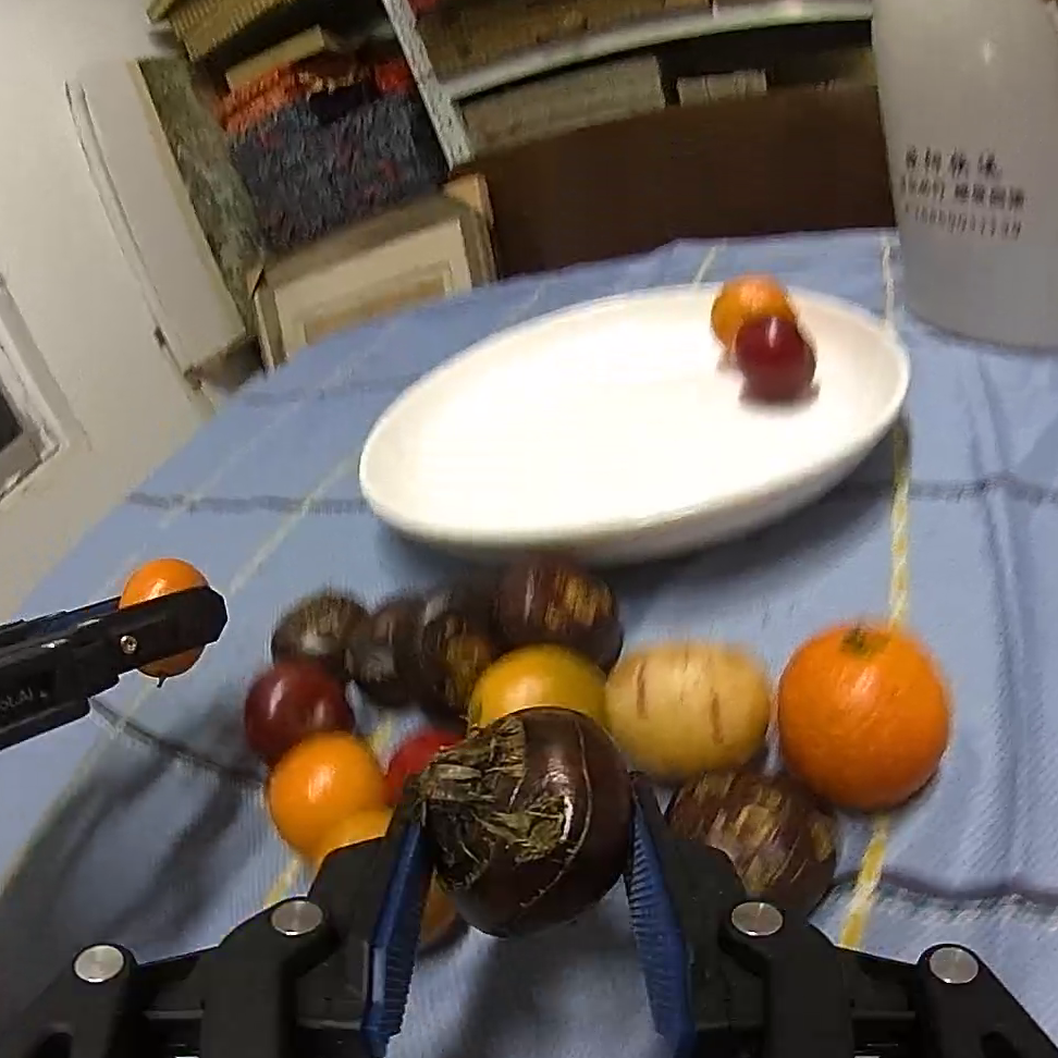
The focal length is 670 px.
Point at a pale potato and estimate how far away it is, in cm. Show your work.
Position in the image: (690, 709)
Endpoints: (607, 711), (771, 711)
Span in pixels = 771 - 607 = 164 px
Actual span ≈ 4.0 cm
Distance = focal length × actual span / span in pixels = 670 × 4.0 / 164 = 16.3 cm
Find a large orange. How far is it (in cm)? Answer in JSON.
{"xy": [860, 694], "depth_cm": 13.5}
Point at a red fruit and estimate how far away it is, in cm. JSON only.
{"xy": [775, 360], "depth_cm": 26.7}
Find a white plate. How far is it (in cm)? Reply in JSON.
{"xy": [600, 433], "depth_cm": 32.1}
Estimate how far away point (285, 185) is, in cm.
127.8
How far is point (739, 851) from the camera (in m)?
0.131
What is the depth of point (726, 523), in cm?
20.5
